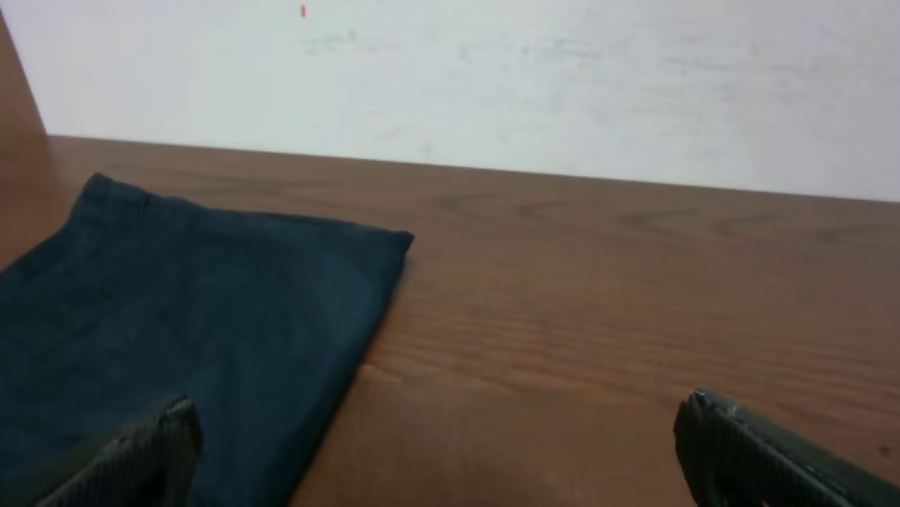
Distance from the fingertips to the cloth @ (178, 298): 11 inches.
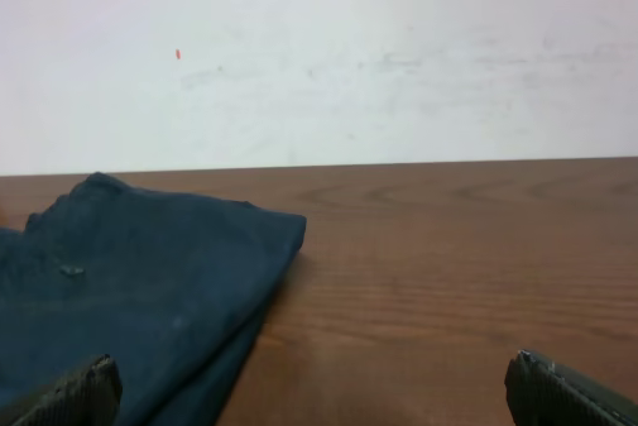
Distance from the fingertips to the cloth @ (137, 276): 9 inches.
